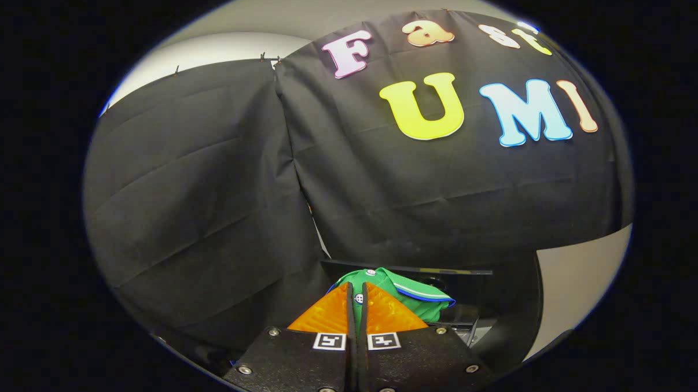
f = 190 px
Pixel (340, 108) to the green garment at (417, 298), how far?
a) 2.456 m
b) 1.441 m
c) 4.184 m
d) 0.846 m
d)
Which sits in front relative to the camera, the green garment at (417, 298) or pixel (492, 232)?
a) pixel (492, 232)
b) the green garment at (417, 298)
b)
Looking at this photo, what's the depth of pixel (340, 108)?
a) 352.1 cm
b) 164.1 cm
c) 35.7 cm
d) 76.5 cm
d)
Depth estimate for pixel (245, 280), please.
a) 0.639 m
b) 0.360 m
a)
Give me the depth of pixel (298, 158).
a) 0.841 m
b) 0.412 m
a)
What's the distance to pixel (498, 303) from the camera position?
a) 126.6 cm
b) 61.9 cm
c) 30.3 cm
b)
